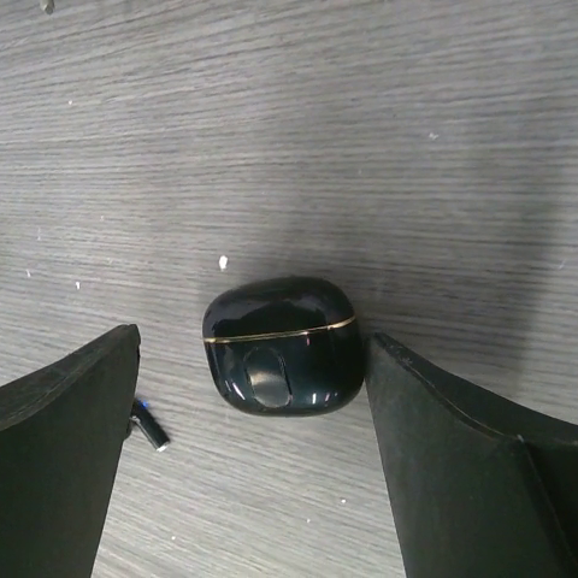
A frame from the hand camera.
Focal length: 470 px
Q1. How far from the tips of my gripper is the glossy black oval charging case at 284,346 in cm?
A1. 1.6

